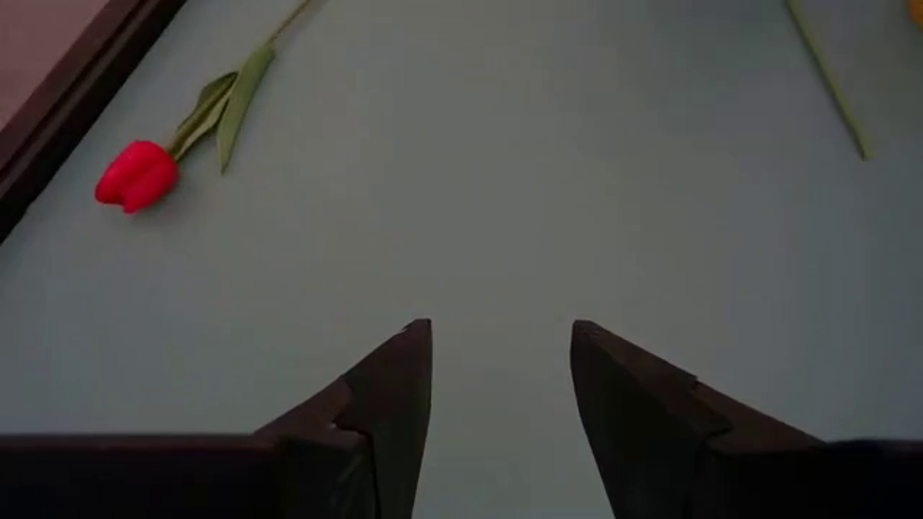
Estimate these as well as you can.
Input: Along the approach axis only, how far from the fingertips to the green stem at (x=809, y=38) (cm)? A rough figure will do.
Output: 31 centimeters.
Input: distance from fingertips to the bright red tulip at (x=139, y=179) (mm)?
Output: 283 millimeters.
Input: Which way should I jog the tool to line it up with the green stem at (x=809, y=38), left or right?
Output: Right.
